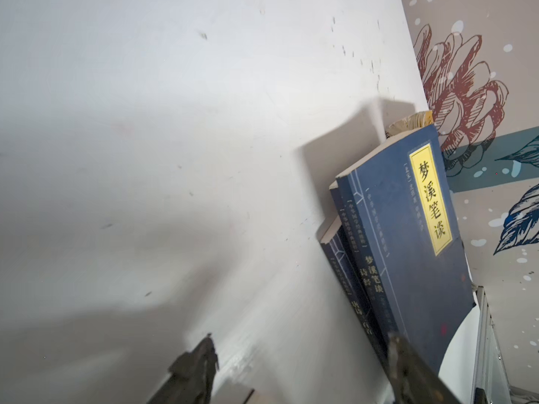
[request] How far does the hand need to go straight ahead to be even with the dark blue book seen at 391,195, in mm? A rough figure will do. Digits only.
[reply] 108
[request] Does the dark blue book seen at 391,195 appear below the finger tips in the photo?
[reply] Nope.
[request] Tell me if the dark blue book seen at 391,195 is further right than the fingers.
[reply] Yep.
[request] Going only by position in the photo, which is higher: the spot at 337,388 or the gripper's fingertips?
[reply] The gripper's fingertips.
